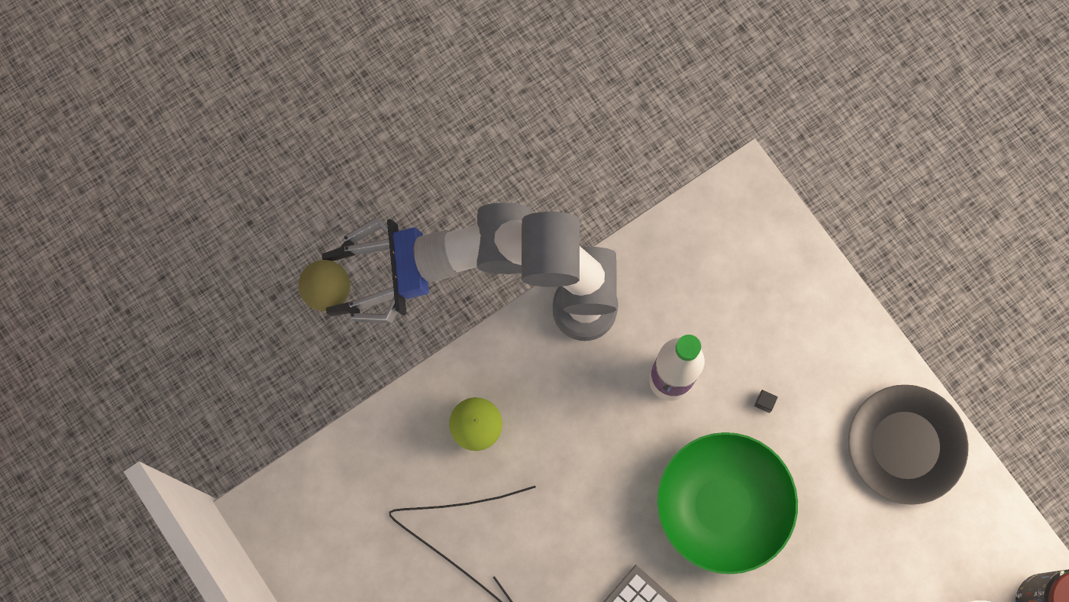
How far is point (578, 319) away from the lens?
2.026 metres

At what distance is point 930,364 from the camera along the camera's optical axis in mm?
2928

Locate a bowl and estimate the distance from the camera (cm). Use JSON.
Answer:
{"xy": [727, 503], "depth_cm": 201.3}

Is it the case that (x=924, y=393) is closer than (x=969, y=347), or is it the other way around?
(x=924, y=393)

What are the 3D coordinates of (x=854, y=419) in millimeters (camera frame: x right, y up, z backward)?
(433, -160, -2028)

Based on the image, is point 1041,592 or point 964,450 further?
point 964,450

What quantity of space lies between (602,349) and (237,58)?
1342 millimetres

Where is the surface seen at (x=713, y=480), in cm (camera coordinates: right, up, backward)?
(24.2, -24.2, -202.0)

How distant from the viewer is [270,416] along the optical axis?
289.4 centimetres

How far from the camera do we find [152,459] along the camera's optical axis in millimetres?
2874

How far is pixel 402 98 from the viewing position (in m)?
3.043

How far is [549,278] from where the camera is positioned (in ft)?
5.724

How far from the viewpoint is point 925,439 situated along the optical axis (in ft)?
6.675

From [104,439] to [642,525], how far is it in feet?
4.289

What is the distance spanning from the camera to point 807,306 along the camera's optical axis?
2.079 meters

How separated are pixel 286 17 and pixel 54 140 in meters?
0.530

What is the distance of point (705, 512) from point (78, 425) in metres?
1.417
